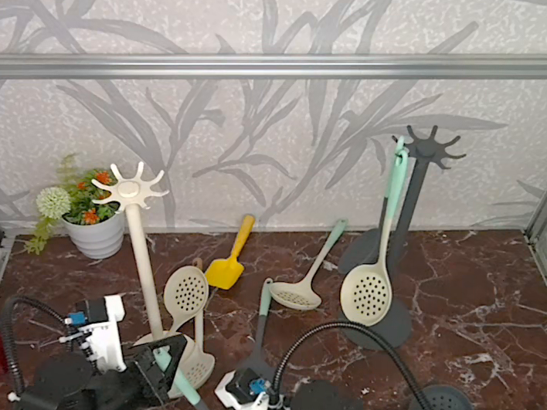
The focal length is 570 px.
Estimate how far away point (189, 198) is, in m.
1.210
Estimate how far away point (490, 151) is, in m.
1.124
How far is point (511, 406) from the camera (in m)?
0.969
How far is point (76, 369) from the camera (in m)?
0.570
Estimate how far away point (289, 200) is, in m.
1.214
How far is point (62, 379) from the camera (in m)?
0.559
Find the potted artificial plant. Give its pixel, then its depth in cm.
(92, 228), 109.1 cm
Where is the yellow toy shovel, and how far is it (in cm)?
(222, 273), 114.9 cm
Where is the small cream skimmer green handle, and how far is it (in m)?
(301, 294), 1.114 m
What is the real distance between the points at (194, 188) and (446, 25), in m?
0.553
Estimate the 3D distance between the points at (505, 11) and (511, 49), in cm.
7.0
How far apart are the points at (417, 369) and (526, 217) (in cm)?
48.7
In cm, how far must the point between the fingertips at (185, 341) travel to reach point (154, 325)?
19.4
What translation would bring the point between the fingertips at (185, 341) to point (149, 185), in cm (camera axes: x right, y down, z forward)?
-4.4, -20.1, -1.2
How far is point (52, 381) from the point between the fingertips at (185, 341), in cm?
21.5
